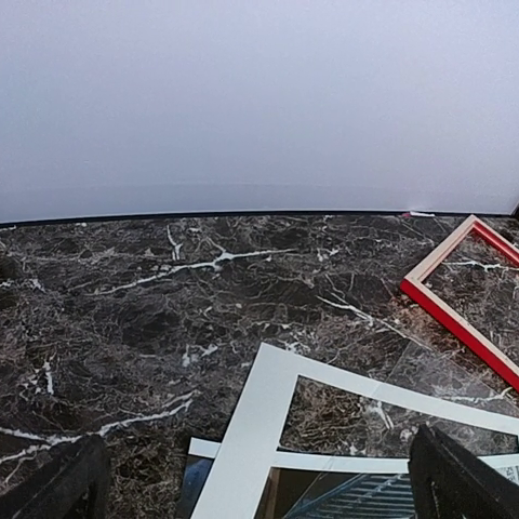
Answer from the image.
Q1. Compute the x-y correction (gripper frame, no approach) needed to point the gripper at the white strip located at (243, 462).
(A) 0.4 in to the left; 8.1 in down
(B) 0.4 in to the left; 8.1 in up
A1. A

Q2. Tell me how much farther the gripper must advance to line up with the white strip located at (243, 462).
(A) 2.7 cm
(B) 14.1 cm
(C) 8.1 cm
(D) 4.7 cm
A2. B

